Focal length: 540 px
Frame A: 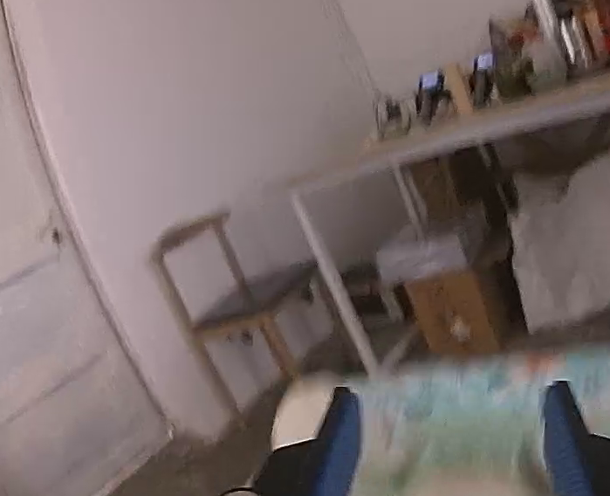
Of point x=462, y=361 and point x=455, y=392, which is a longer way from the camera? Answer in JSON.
{"estimate": "point x=462, y=361"}
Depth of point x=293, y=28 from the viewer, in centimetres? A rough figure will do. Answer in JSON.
{"estimate_cm": 240}
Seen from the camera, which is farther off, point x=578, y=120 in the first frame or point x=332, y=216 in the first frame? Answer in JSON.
{"estimate": "point x=332, y=216 in the first frame"}
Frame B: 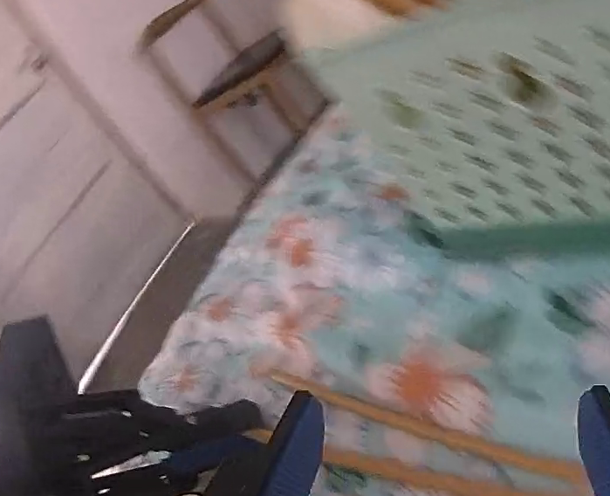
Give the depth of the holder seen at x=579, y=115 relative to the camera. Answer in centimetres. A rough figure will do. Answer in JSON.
{"estimate_cm": 18}
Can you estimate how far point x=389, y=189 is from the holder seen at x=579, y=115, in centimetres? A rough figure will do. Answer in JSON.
{"estimate_cm": 17}
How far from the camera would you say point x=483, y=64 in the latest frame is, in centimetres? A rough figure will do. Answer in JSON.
{"estimate_cm": 18}
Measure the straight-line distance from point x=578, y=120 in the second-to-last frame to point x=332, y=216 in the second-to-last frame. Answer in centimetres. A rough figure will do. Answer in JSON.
{"estimate_cm": 112}
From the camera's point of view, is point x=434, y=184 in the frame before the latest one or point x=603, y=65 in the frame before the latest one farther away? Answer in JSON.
{"estimate": "point x=434, y=184 in the frame before the latest one"}
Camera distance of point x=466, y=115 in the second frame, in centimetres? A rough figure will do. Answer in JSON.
{"estimate_cm": 21}
